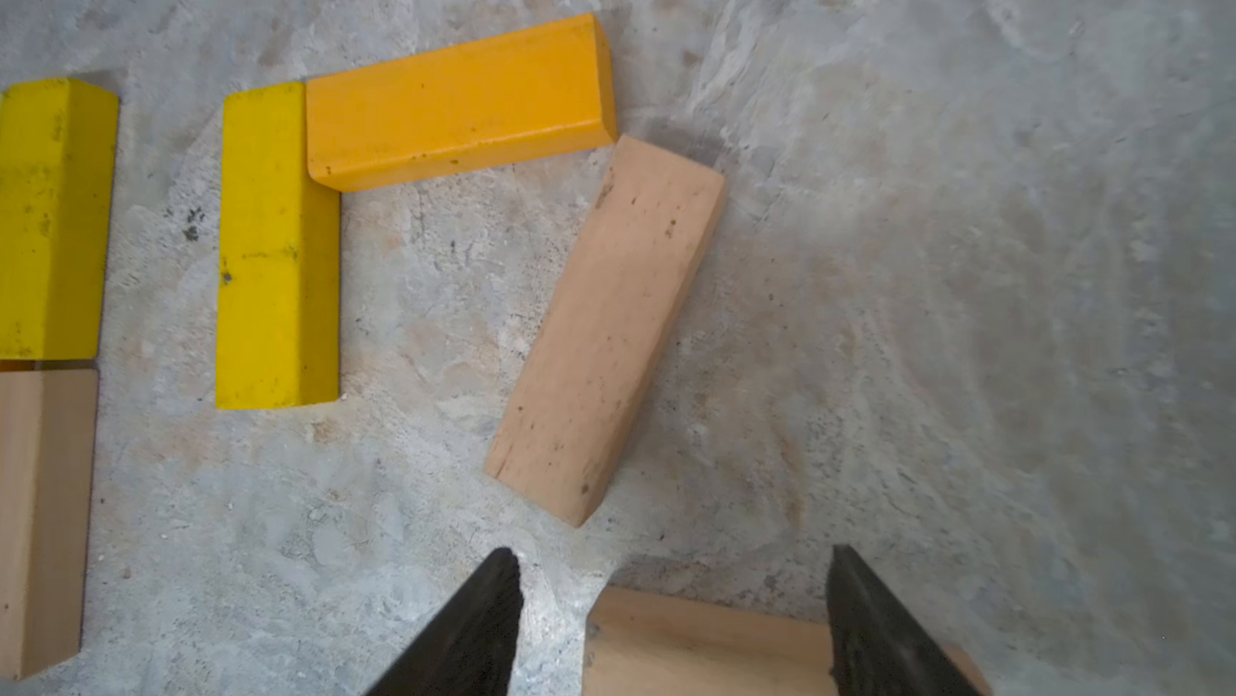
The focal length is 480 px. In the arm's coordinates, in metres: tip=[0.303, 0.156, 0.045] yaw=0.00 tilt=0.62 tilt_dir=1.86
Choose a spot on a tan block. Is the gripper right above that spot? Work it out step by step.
Tan block: at (707, 645)
Where the gripper would land: (695, 511)
Gap right in the picture ≈ 0.005 m
Gap up in the picture ≈ -0.024 m
Picture right, in the arm's axes = (cos(yaw), sin(yaw)) = (cos(0.00), sin(0.00)) = (1.000, 0.000)
Picture up, in the arm's axes = (-sin(yaw), cos(yaw)) = (0.000, 1.000)
Move = gap right · picture right + gap up · picture up = 0.005 · (1.000, 0.000) + (-0.024) · (0.000, 1.000) = (0.005, -0.024) m
New position = tip + move = (0.303, 0.156) + (0.005, -0.024) = (0.308, 0.132) m
Length of the move = √(0.005² + (-0.024)²) = 0.025 m
Lined up (within 0.02 m)? 0.025 ≥ 0.02, so no
